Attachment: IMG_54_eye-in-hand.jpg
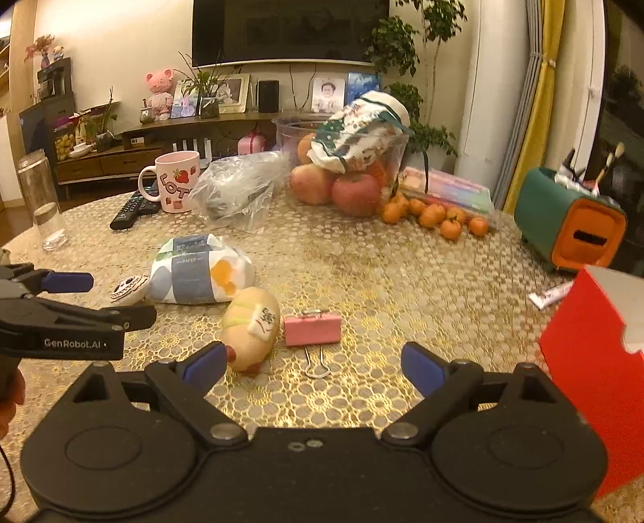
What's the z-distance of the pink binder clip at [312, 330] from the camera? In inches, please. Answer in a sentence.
The camera is 10.2 in from the pink binder clip at [312, 330].
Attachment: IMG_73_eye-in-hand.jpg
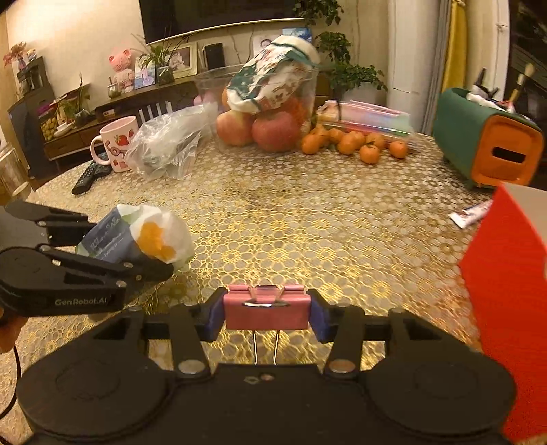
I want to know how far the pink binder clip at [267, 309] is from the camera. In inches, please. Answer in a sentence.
The depth is 4.7 in.
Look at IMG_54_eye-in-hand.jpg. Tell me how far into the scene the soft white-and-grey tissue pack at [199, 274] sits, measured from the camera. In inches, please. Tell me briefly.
About 11.3 in.
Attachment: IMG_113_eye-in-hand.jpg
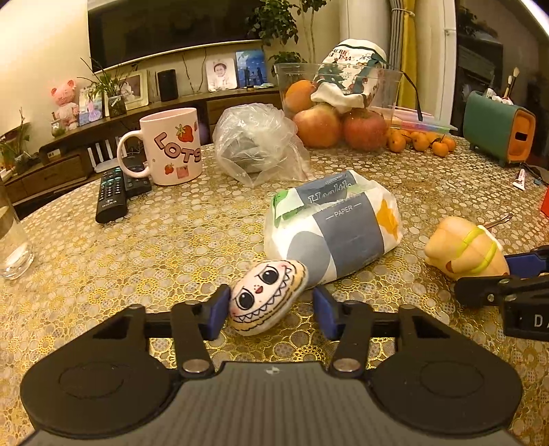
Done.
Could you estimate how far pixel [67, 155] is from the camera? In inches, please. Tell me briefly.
Roughly 46.3 in from the viewpoint.
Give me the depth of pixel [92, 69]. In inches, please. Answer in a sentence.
I'd estimate 44.4 in.
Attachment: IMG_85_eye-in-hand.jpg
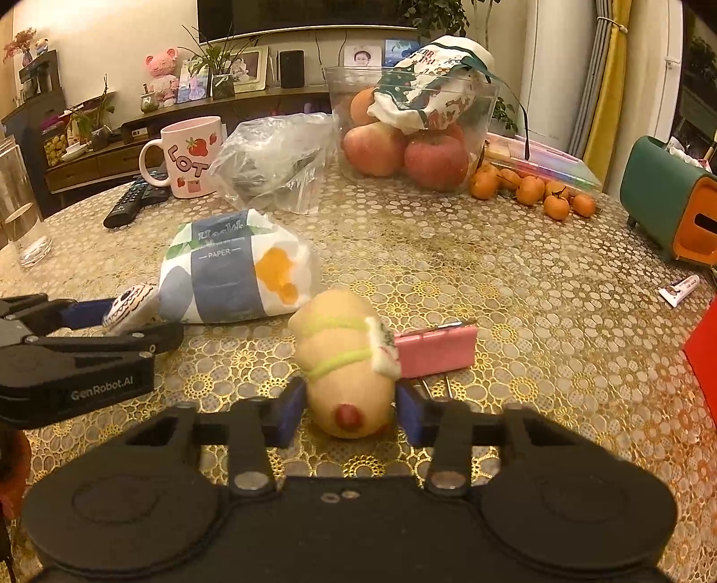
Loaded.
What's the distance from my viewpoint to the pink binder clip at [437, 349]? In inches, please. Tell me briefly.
Looks like 7.0 in.
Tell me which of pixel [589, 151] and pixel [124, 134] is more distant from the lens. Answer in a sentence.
I'd go with pixel [124, 134].
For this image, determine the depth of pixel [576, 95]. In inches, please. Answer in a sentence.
That's 39.6 in.
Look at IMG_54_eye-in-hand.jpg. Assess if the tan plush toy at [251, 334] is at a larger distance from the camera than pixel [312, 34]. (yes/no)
No
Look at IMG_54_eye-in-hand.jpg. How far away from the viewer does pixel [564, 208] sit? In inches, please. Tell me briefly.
12.3 in from the camera.
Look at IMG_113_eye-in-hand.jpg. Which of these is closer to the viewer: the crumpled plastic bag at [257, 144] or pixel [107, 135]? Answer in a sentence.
The nearer one is the crumpled plastic bag at [257, 144].
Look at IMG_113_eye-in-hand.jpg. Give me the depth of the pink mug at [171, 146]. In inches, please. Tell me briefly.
11.7 in or so.
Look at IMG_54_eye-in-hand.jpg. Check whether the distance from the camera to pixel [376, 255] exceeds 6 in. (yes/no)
Yes
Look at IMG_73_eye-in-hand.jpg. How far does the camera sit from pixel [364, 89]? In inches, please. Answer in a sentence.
It's roughly 50.8 in from the lens.
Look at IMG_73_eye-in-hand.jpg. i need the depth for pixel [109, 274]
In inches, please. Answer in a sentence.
Its depth is about 5.3 in.
